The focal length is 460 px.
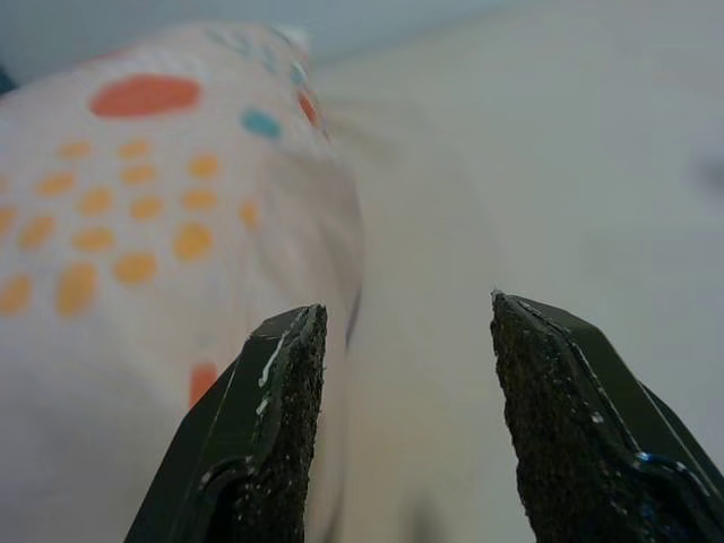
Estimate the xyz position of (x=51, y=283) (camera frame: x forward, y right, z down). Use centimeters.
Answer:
(15.4, -10.5, 0.4)

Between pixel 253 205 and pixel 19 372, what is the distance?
0.10 meters

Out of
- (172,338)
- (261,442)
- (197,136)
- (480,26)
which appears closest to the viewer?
(261,442)

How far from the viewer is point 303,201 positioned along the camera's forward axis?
23.0cm

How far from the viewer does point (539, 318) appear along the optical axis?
0.09 m

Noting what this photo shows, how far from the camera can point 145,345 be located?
0.457 feet

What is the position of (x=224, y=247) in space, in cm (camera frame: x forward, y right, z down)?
(17.4, -5.3, -0.9)

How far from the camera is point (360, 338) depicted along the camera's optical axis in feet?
0.95

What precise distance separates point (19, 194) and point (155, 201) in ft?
0.18

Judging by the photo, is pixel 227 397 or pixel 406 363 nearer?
pixel 227 397

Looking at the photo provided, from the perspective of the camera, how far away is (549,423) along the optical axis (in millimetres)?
77

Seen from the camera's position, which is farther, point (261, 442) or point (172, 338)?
point (172, 338)

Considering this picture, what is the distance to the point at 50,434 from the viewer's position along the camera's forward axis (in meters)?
0.14

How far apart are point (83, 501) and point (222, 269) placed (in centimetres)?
8.0

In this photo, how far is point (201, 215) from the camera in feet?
0.60

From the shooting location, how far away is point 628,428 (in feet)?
0.20

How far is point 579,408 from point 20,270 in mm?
176

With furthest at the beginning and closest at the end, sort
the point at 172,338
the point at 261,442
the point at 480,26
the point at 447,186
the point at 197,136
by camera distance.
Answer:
the point at 480,26, the point at 447,186, the point at 197,136, the point at 172,338, the point at 261,442

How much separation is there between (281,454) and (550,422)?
0.04 m

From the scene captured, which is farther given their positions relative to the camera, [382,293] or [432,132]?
[432,132]

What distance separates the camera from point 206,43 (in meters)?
0.35

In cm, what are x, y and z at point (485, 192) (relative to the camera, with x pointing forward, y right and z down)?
(38.2, 10.0, -6.5)

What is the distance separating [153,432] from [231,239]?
0.08 meters
